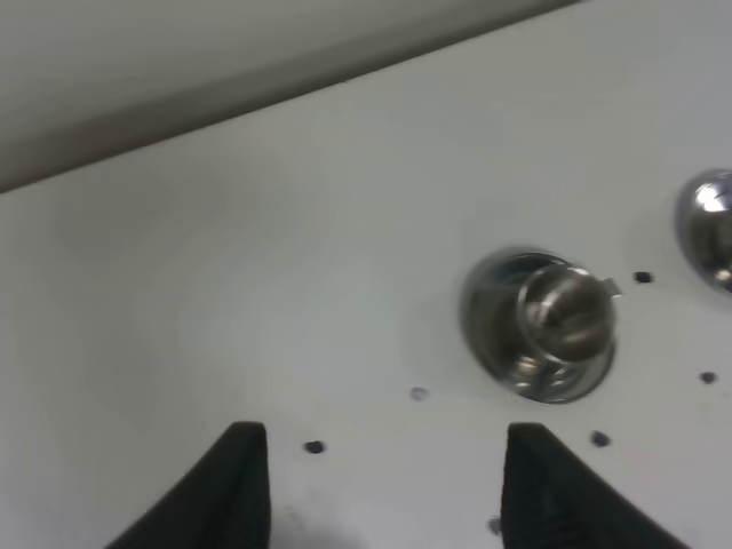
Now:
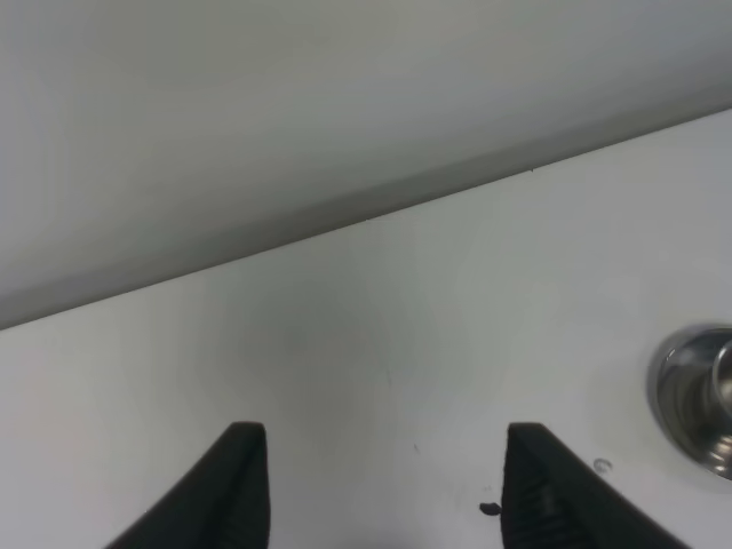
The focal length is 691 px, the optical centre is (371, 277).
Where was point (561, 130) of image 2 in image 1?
[384, 23]
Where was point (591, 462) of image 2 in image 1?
[405, 389]
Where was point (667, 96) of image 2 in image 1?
out of view
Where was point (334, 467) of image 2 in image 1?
[137, 415]
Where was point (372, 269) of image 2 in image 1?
[174, 185]
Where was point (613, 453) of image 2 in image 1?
[428, 381]
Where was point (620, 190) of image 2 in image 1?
[442, 98]
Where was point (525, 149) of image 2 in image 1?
[346, 41]
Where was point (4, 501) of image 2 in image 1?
out of view
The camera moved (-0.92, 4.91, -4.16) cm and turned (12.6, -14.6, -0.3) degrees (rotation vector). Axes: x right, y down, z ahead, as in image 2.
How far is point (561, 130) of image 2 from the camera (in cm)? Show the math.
In image 1: (384, 23)
Lens distortion: small
Corrected for the turn = (384, 23) rotated by (-12.6, 14.6, 0.3) degrees = (561, 180)
Shift in y = 180 − 130 = 50 px
Pixels from centre = 180 − 277 = -97 px
Depth = (focal length × move down − pixels from centre × move ahead) / shift = (691 × 4.91 − (-97) × (-4.16)) / 50 = (3392.81 − 403.52) / 50 = 2989.29 / 50 = 59.8 cm
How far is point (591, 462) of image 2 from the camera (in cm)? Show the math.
In image 1: (405, 389)
Lens distortion: small
Corrected for the turn = (405, 389) rotated by (-12.6, 14.6, 0.3) degrees = (596, 565)
Shift in y = 565 − 462 = 103 px
Pixels from centre = 565 − 277 = 288 px
Depth = (focal length × move down − pixels from centre × move ahead) / shift = (691 × 4.91 − 288 × (-4.16)) / 103 = (3392.81 − (-1198.08)) / 103 = 4590.89 / 103 = 44.6 cm
